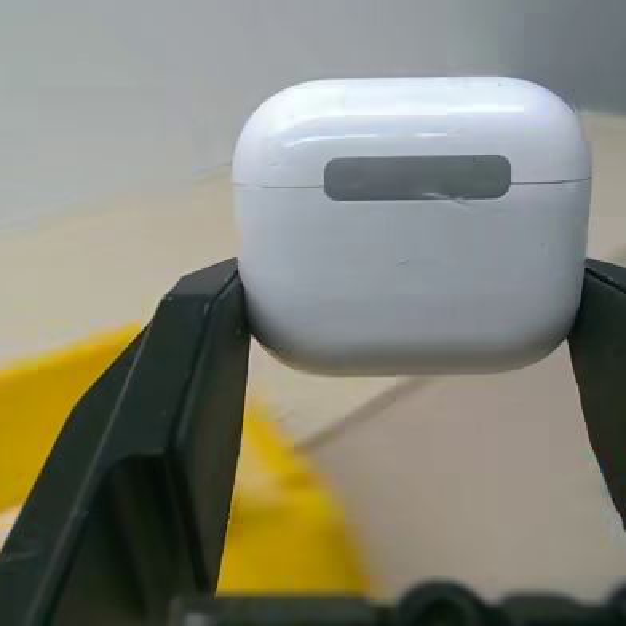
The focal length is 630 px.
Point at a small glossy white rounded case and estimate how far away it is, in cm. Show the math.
Pixel: (414, 209)
Edge pixels: (241, 228), (587, 223)
Apparent size = √((587 - 241)² + (228 - 223)²) = 346 px
Physical size ≈ 4.7 cm
Distance = focal length × physical size / apparent size = 630 × 4.7 / 346 = 8.6 cm
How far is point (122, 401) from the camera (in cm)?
6.4
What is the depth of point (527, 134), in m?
0.080
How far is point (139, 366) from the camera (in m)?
0.069
